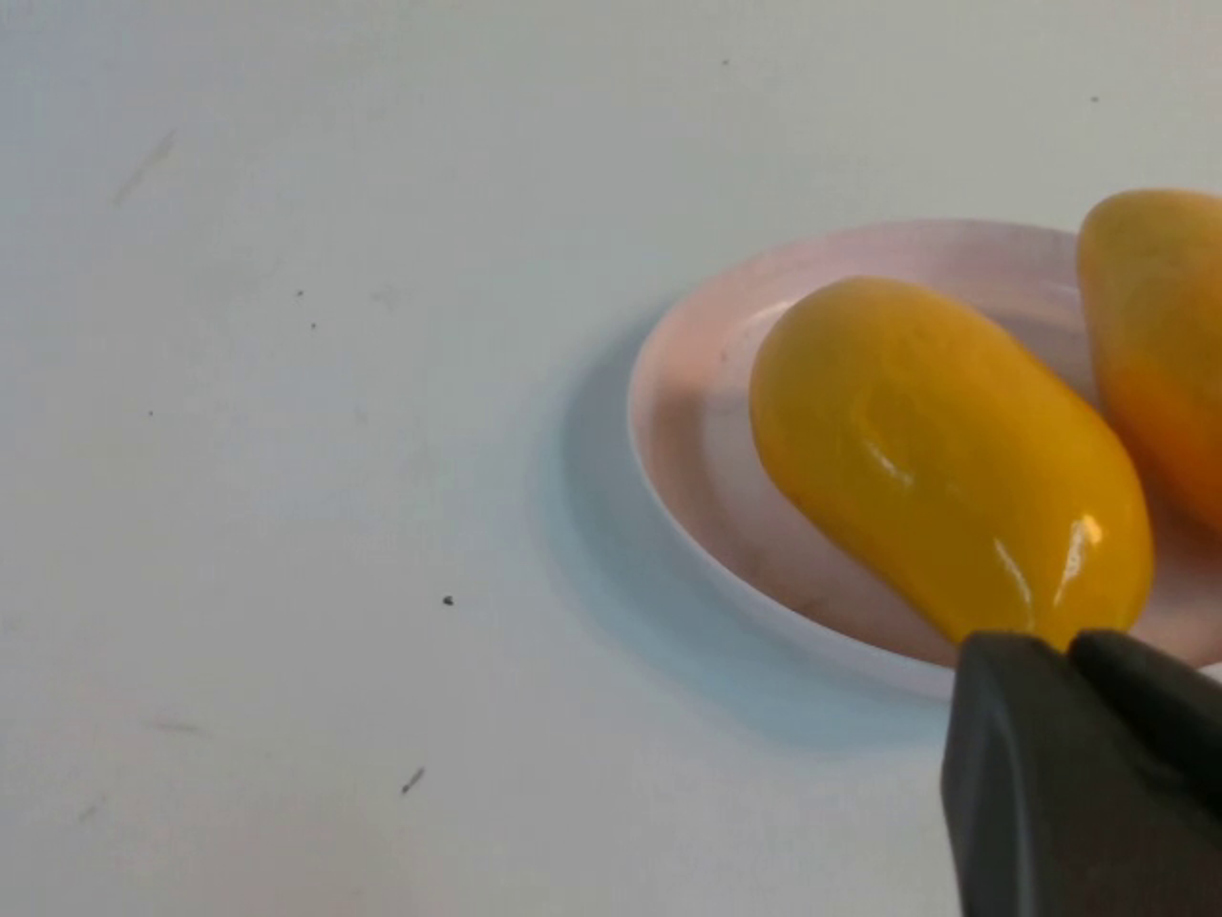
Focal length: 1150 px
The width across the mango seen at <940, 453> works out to 0.060 metres.
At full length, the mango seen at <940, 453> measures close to 0.107 metres.
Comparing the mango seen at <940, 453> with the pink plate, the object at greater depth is the pink plate.
